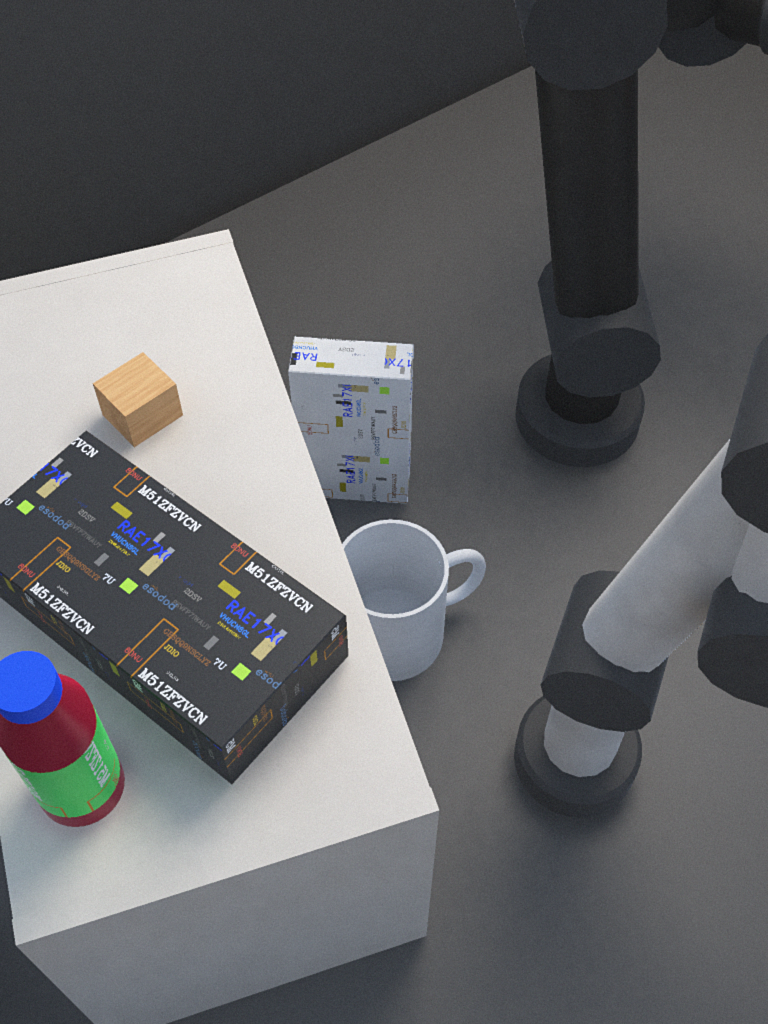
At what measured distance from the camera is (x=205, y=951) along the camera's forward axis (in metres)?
0.71

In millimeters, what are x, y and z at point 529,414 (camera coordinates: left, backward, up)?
(-127, -1059, 85)

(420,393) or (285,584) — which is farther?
(420,393)

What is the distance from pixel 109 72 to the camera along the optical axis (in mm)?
1070

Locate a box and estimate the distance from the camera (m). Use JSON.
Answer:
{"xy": [355, 415], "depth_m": 0.952}

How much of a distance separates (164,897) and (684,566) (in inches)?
12.33

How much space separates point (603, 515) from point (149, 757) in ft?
1.69

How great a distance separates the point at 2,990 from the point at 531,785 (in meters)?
0.39

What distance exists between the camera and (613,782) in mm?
874

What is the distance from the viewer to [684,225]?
4.059 feet

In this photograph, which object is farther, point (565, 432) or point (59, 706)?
point (565, 432)

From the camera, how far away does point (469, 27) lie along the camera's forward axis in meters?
1.31

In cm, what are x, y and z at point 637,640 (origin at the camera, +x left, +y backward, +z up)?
(-14.5, -69.5, -7.3)

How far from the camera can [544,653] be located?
970 millimetres

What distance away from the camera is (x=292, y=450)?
2.521ft

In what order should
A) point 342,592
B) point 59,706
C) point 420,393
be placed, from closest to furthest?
point 59,706
point 342,592
point 420,393

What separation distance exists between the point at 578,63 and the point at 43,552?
1.395 ft

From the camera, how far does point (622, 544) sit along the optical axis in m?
1.03
